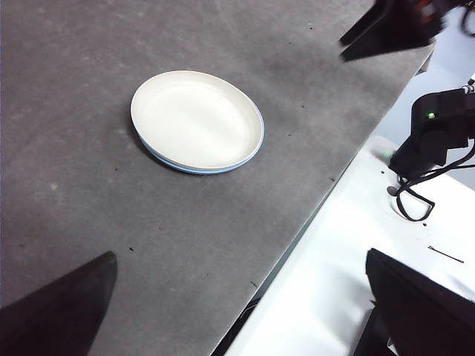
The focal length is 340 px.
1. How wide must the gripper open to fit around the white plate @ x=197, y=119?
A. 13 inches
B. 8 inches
B
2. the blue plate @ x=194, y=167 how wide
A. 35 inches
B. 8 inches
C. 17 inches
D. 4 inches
B
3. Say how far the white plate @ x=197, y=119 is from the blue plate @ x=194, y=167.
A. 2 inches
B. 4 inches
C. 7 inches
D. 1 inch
B
